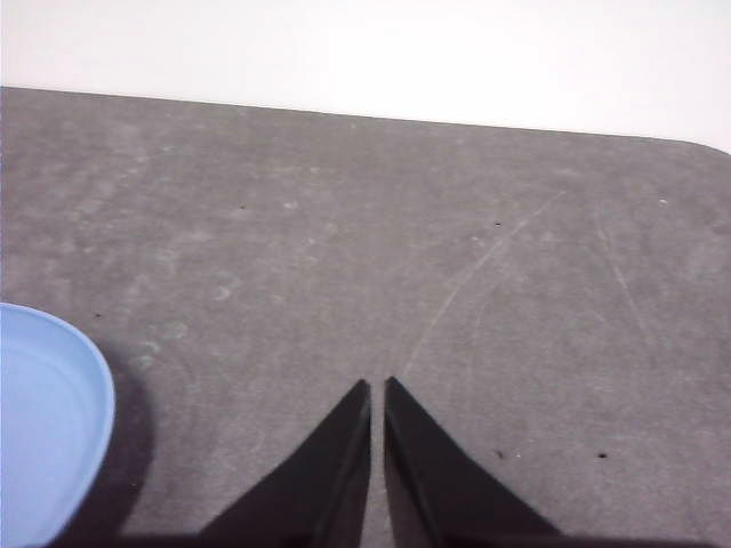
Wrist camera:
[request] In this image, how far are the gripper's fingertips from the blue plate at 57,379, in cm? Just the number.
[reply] 21.0
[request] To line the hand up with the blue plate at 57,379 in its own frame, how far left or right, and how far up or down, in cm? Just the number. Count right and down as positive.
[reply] (-15.9, 7.1)
